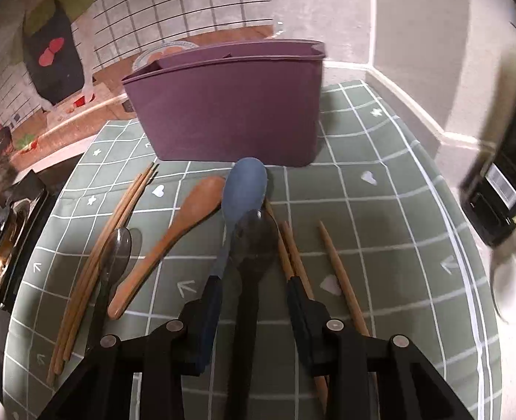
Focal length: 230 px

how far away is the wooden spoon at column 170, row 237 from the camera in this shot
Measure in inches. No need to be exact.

7

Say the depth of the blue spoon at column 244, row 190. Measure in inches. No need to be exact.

7

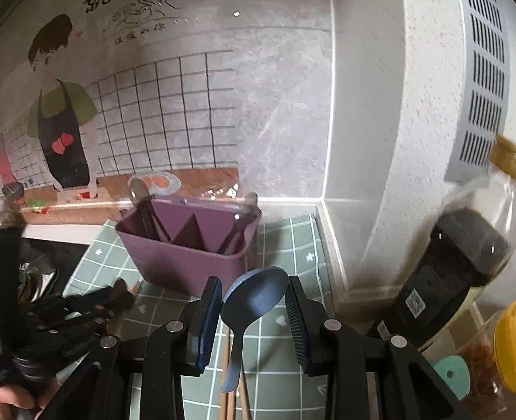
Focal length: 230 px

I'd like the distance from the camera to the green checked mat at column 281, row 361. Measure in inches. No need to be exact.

9

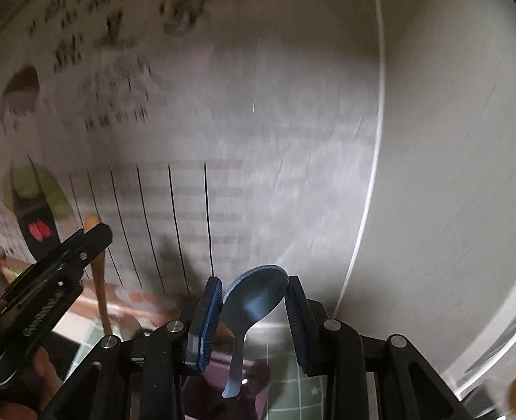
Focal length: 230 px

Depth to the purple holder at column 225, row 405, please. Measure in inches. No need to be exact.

8

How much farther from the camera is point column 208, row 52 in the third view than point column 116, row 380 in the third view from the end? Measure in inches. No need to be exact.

5

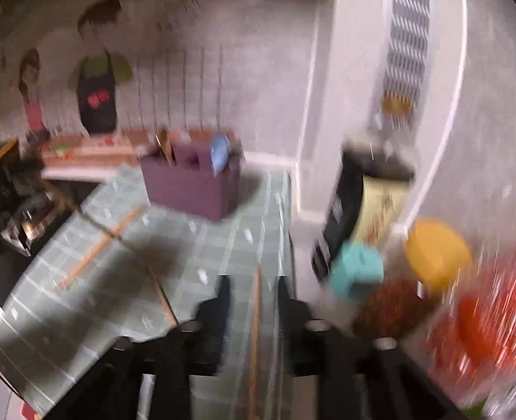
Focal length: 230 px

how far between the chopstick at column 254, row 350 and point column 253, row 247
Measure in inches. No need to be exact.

7

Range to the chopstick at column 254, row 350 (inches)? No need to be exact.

9

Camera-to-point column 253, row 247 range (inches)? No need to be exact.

14

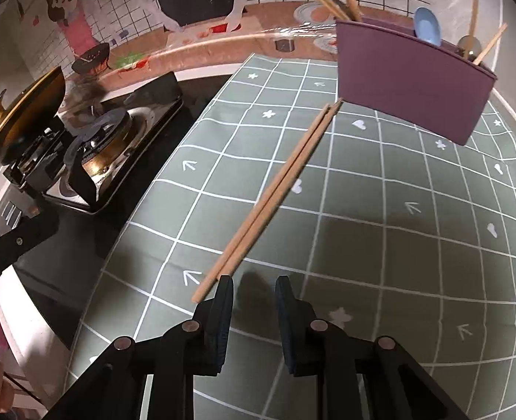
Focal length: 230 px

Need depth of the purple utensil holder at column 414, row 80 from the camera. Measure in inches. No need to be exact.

7

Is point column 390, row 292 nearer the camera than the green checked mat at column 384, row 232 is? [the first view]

yes

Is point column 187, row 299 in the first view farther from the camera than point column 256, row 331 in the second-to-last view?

no

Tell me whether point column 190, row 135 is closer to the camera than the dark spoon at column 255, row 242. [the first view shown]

no

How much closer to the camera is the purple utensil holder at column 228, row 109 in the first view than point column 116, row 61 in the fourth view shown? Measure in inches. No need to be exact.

8

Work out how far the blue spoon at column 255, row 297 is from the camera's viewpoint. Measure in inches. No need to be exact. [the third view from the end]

5

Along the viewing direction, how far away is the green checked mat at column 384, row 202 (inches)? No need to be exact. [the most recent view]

6

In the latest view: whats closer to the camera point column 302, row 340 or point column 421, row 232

point column 302, row 340

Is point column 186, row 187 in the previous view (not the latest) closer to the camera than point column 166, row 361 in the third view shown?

no

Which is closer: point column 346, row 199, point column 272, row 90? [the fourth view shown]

point column 346, row 199

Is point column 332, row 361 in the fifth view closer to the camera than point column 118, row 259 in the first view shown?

yes

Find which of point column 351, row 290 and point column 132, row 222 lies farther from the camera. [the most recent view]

point column 132, row 222

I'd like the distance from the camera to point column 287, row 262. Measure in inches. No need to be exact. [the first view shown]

6

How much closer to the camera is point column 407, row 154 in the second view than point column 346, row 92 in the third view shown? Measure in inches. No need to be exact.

2

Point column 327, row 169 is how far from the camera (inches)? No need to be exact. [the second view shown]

14

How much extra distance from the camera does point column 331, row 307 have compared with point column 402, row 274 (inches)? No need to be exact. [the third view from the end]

6

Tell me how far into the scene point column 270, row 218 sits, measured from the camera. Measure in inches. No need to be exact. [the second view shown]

16

